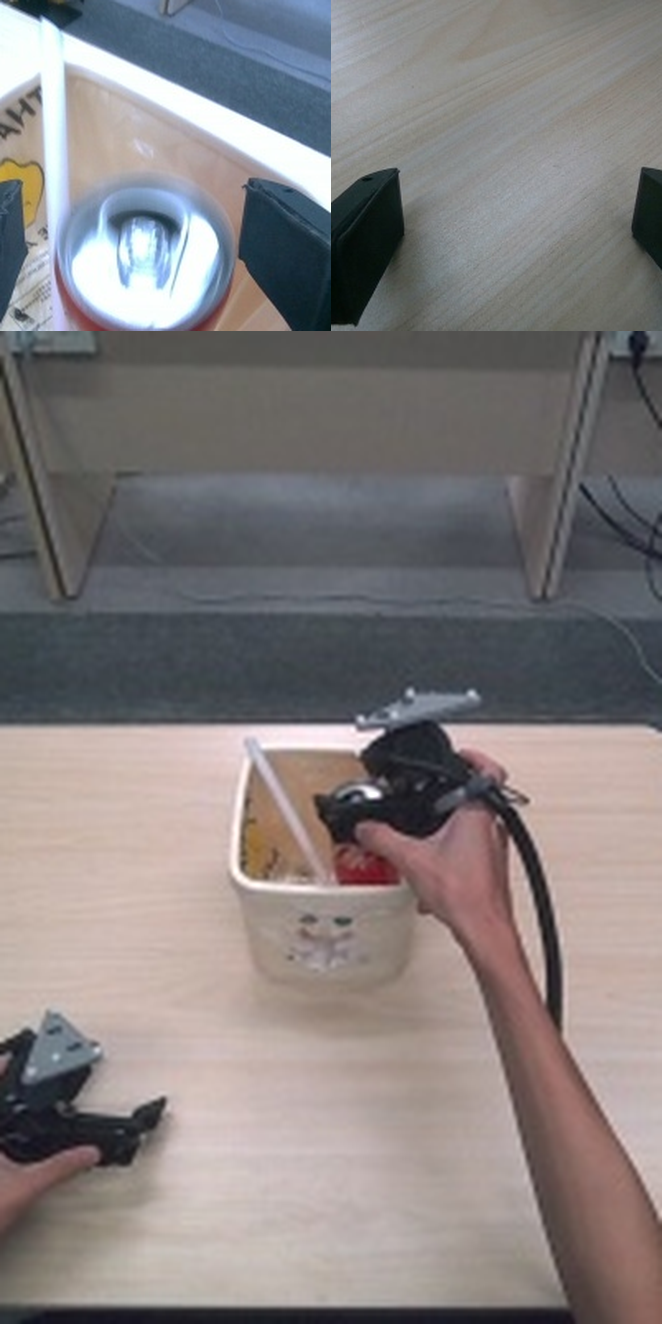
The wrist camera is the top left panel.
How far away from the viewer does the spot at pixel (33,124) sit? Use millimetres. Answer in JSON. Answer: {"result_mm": 184}
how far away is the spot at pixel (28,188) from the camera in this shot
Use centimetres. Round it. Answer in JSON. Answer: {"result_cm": 21}
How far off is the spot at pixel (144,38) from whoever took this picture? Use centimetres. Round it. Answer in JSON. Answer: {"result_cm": 156}
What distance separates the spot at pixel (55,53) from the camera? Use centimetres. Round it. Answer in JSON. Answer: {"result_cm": 17}
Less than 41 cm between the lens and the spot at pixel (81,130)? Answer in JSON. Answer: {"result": true}
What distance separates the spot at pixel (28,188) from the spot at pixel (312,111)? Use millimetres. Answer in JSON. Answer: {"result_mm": 1378}
